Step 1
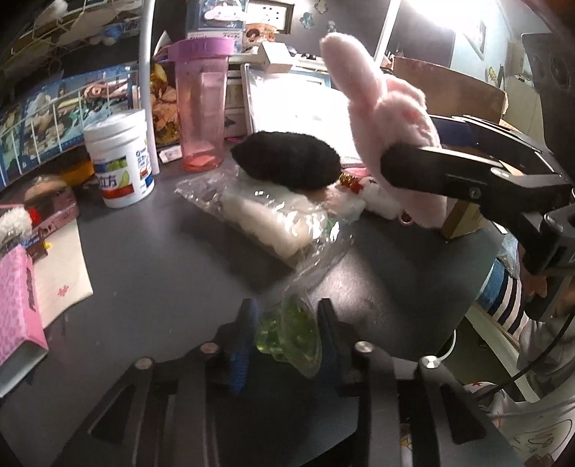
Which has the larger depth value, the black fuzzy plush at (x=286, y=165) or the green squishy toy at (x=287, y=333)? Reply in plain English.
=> My answer is the black fuzzy plush.
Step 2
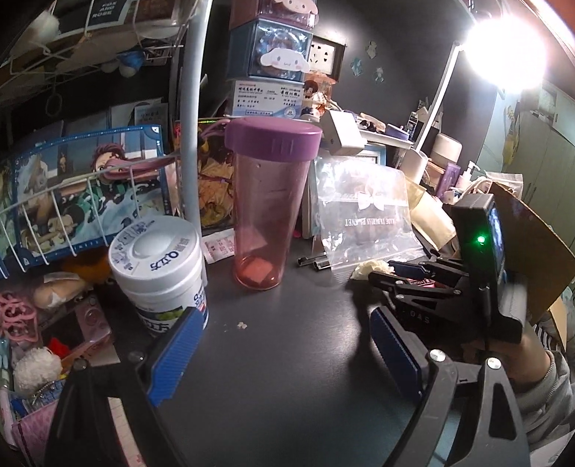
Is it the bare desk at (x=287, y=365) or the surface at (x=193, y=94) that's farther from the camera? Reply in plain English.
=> The bare desk at (x=287, y=365) is the farther one.
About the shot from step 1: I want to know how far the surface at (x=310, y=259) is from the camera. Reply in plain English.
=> I'd say 16.0 centimetres.
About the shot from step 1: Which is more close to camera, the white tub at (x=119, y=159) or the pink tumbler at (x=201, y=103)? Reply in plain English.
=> The nearer one is the white tub.
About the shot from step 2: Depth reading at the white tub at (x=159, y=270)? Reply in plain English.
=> It's roughly 12.2 centimetres from the lens.
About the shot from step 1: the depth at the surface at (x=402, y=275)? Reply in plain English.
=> I'd estimate 17.1 centimetres.
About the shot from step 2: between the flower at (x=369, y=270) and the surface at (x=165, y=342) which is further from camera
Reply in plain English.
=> I'd go with the flower at (x=369, y=270).
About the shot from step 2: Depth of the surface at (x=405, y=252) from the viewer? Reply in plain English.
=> Estimated at 33.1 centimetres.
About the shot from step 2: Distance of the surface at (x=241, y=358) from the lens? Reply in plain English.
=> I'd estimate 17.3 centimetres.
